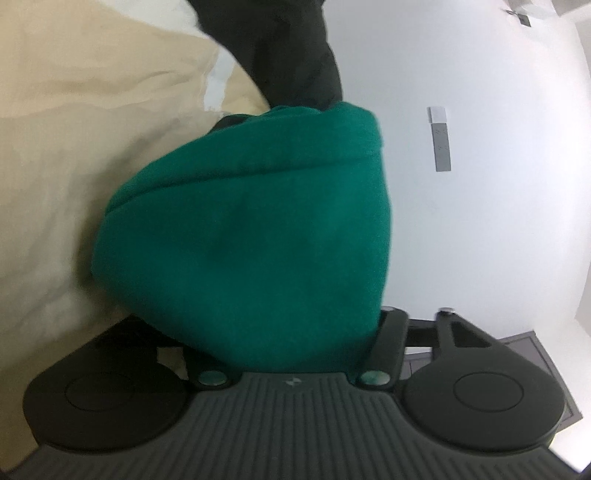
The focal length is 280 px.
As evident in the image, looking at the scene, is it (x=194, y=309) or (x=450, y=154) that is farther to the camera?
(x=450, y=154)

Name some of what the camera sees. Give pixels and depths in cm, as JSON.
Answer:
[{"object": "cream sheet", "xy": [74, 129], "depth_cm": 7.0}, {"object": "dark cloth", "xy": [296, 55], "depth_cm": 23.3}, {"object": "green cloth", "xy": [251, 229], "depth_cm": 7.7}, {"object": "white wall", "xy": [480, 185], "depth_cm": 125.7}]

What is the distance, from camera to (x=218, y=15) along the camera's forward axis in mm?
159

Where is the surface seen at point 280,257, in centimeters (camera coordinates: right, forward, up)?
(-0.5, 7.7, -0.7)

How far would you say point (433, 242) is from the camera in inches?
54.82

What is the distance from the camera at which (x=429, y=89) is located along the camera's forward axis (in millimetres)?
1175

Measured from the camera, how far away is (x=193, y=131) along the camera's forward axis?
148mm

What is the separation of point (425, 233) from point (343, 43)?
3.631 ft

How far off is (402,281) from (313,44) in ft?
4.76

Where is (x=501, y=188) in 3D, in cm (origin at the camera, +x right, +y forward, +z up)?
(114.1, 123.4, 24.6)

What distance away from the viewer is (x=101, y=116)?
0.08m

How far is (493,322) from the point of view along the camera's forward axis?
143.3cm

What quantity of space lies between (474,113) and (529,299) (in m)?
1.27

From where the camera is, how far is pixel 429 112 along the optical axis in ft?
3.98

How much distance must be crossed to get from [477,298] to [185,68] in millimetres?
1816

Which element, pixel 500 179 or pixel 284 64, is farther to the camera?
pixel 500 179

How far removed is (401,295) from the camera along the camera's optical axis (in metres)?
1.50

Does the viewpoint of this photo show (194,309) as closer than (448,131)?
Yes
